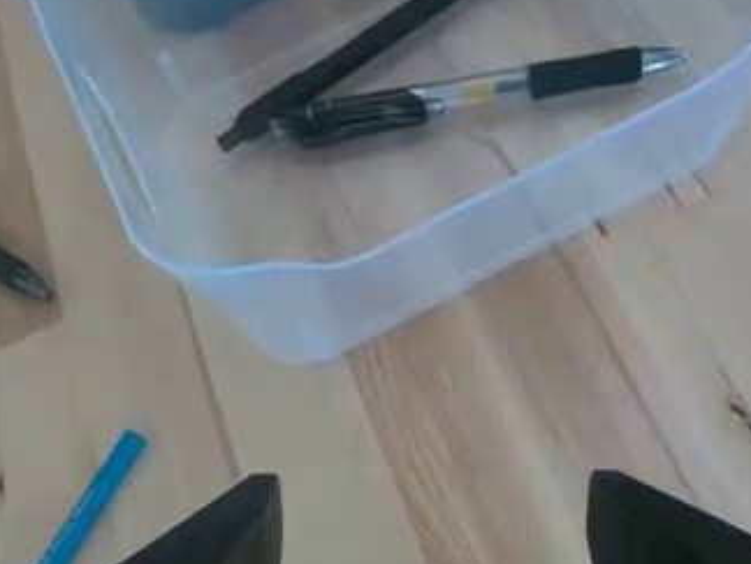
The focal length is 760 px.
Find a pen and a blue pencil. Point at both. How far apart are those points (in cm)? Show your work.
Pen: at (337, 119), depth ≈ 26.1 cm
Blue pencil: at (124, 456), depth ≈ 23.7 cm
Gap across the image ≈ 13.2 cm
Depth gap = 26.1 − 23.7 = 2.4 cm
Total distance = √(gap across the image² + depth gap²) = √(13.2² + 2.4²) = 13.4 cm
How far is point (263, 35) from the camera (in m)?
0.29
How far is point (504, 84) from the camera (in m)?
0.26
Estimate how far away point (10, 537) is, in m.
0.24
